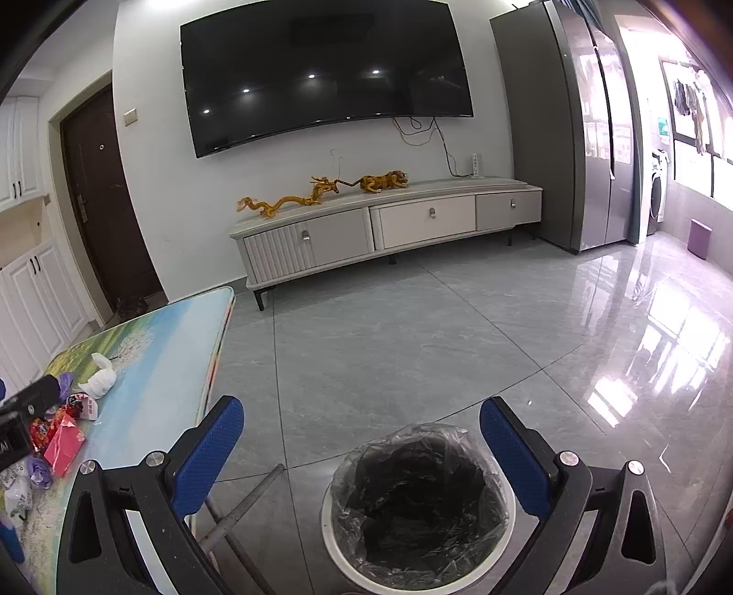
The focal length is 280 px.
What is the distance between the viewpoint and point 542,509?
55 mm

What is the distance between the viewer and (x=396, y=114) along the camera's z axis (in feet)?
4.01

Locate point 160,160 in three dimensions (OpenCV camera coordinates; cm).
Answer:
(-107.6, -84.6, 102.9)

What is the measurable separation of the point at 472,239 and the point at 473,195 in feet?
1.41

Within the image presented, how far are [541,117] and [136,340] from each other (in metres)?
2.12

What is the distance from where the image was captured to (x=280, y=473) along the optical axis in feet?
2.03

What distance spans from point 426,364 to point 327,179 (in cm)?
108.9

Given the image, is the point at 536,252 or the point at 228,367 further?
the point at 536,252

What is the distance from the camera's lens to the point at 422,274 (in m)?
1.40

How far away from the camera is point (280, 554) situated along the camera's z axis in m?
0.43

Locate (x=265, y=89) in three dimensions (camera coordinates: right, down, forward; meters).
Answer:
(-0.474, -1.128, 0.973)

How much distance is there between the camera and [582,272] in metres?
1.22

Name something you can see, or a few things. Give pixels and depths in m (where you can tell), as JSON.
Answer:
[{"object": "low white TV cabinet", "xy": [389, 229], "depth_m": 1.324}, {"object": "clear plastic bag", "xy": [497, 494]}, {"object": "wall-mounted television", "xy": [325, 68]}, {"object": "bin", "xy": [419, 510], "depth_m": 0.399}]

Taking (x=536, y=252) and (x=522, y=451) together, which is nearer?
(x=522, y=451)

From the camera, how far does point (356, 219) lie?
1248mm

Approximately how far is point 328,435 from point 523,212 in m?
1.66

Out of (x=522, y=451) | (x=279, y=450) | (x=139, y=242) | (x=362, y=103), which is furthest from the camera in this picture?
(x=139, y=242)

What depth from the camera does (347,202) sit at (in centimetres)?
122.3
